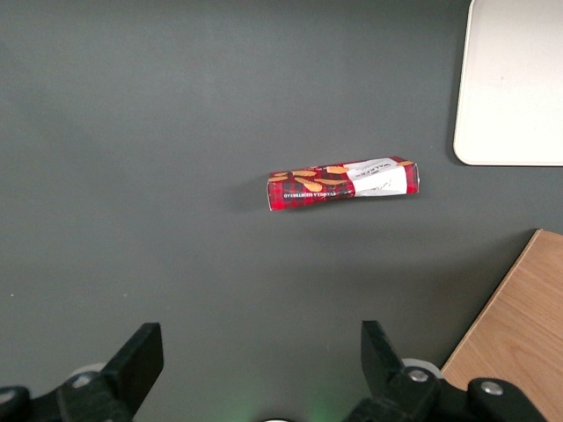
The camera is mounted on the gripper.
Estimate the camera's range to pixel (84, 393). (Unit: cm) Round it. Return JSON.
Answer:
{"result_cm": 10}
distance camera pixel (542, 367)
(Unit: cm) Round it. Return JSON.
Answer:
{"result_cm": 47}
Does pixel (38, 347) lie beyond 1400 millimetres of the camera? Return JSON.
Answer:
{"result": false}
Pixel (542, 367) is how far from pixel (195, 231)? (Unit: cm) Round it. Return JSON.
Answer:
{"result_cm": 56}
